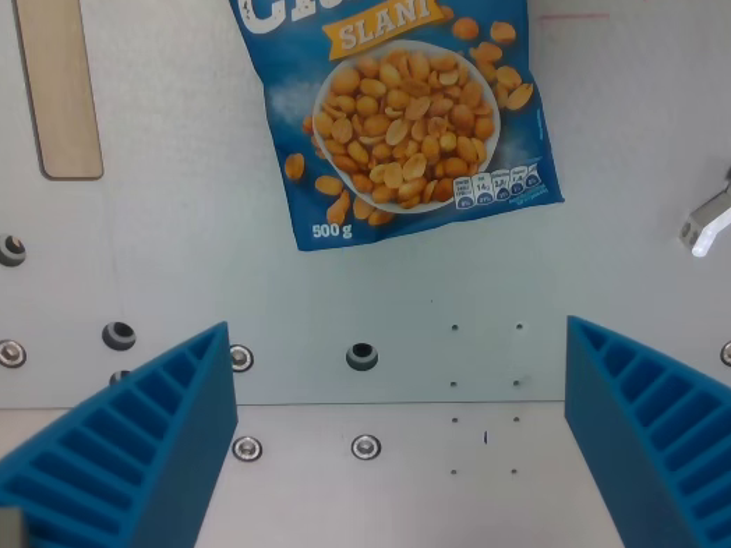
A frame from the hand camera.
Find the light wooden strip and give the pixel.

(55,55)

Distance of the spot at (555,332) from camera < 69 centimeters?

Yes.

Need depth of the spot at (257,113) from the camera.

Estimated at 42.8 centimeters.

